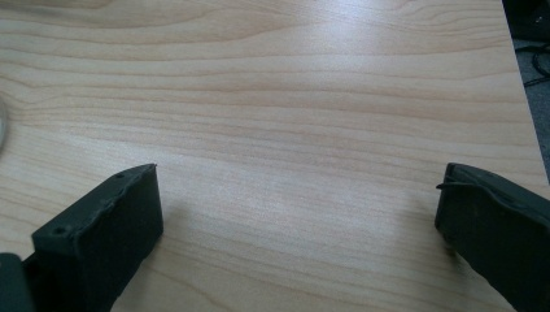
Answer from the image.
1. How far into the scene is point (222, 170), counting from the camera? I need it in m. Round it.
Point (222, 170) sits about 0.11 m away.
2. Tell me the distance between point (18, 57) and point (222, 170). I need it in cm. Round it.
Roughly 12 cm.
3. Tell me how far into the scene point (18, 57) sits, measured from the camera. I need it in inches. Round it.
The camera is 5 in from point (18, 57).
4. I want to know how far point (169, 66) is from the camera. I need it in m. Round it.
Its depth is about 0.13 m.
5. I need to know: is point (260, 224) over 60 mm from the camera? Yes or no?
Yes.
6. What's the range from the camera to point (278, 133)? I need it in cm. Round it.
Maybe 11 cm.
